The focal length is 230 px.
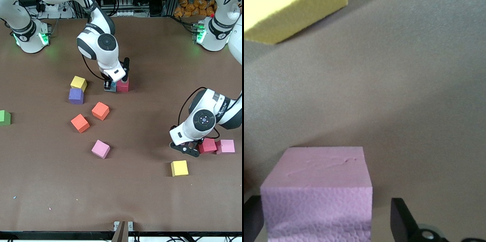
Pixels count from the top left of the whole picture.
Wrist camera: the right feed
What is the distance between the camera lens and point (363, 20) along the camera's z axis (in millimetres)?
156

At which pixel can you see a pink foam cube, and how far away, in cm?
[319,207], 11.9 cm

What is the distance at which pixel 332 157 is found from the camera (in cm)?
15.5

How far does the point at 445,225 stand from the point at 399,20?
0.17 meters

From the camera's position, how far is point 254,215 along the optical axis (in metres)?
0.13

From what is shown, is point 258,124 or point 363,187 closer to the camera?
point 363,187

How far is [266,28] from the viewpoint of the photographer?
0.11m

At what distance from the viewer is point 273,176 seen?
4.96 inches

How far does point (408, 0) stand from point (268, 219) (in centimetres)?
16.3

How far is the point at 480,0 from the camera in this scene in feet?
0.52

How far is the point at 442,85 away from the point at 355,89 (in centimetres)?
6.4

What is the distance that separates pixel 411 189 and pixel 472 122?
72 millimetres

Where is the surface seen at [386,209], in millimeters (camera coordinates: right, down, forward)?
(18, 76, 195)

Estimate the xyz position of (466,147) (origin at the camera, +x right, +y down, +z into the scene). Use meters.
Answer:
(0.079, 0.021, 0.185)

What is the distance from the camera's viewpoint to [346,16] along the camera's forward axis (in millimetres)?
155

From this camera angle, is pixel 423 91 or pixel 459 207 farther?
pixel 459 207

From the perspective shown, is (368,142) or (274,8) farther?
(368,142)

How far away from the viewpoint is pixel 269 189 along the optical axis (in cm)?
11.4
